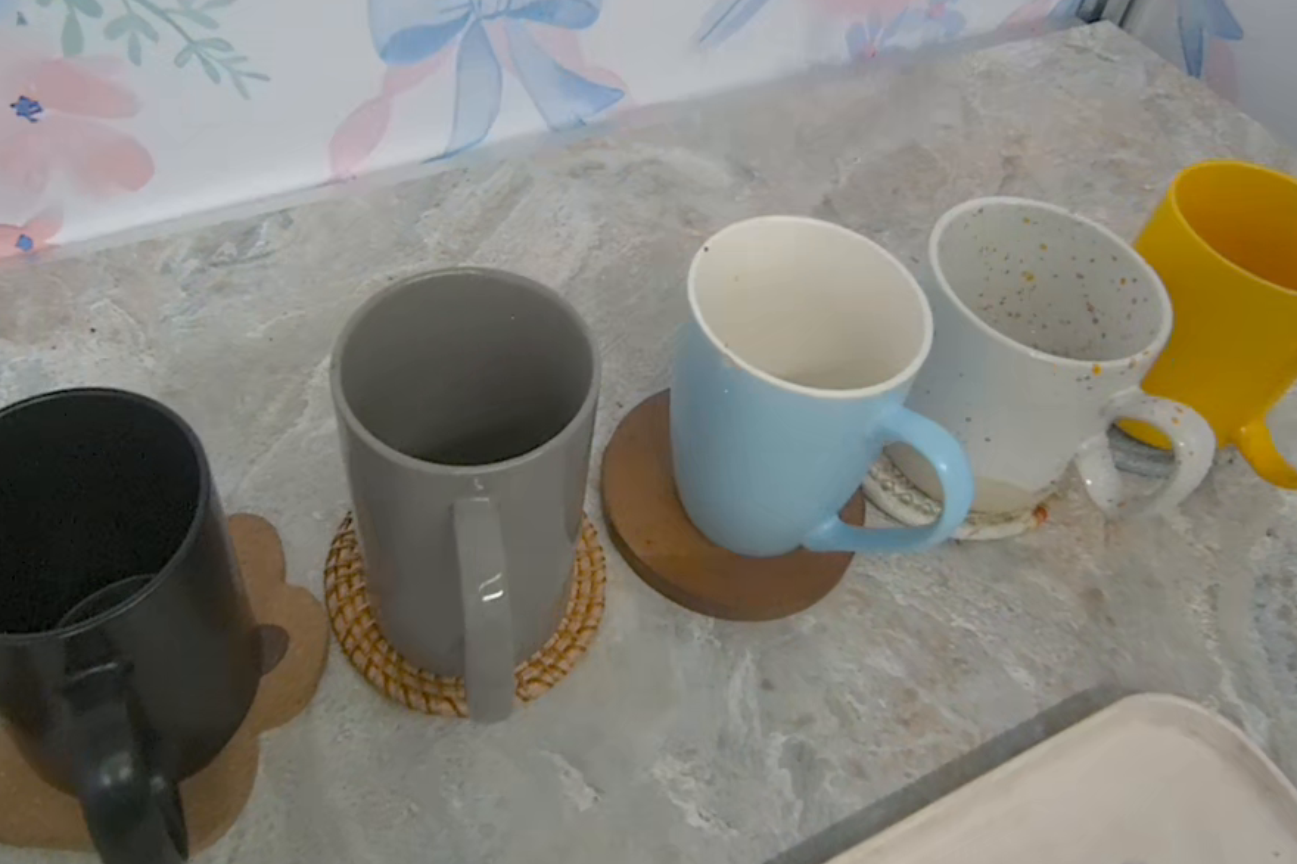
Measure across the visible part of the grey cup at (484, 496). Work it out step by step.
True size ≈ 12.2 cm
Edge pixels: (445, 270), (515, 666)
Size in the image = sqrt((515 - 445)^2 + (666 - 270)^2) = 402 px
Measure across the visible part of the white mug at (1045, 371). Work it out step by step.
True size ≈ 11.4 cm
Edge pixels: (989, 198), (1083, 488)
Size in the image = sqrt((1083 - 989)^2 + (488 - 198)^2) = 305 px
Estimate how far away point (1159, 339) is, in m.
0.355
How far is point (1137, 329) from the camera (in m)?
0.380
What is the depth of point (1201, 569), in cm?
41.6
